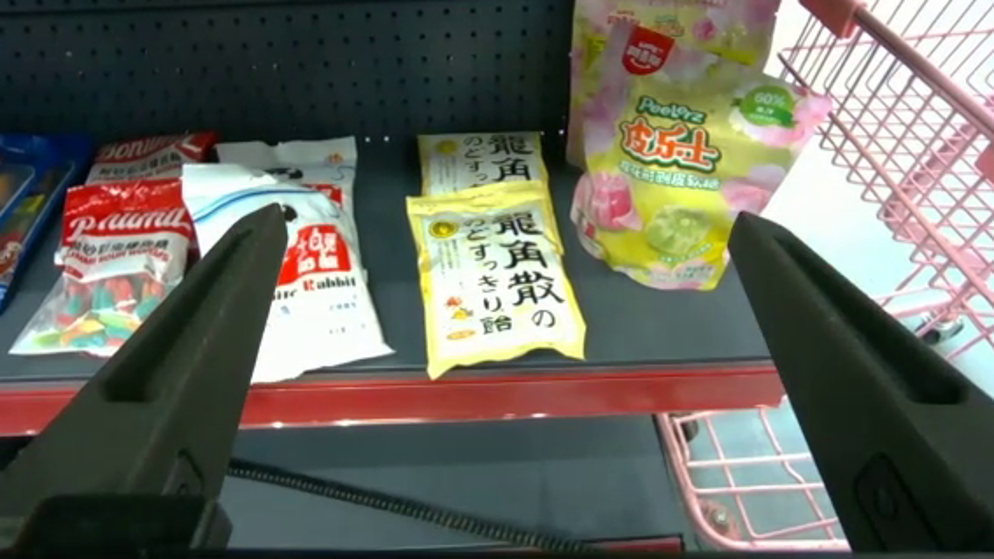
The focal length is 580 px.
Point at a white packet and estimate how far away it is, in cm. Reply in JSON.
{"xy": [304, 253], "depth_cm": 43.9}
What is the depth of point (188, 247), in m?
0.483
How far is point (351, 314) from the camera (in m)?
0.430
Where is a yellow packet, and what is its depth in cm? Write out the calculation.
Position in the image: (497, 270)
Endpoints: (422, 286), (561, 267)
Size in pixels = √((561 − 422)² + (286 − 267)²) = 140 px
Actual size ≈ 11.4 cm
Distance from the camera = focal length × actual size / size in pixels = 580 × 11.4 / 140 = 47.2 cm
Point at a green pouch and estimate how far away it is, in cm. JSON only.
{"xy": [679, 137], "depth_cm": 41.3}
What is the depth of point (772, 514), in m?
0.718
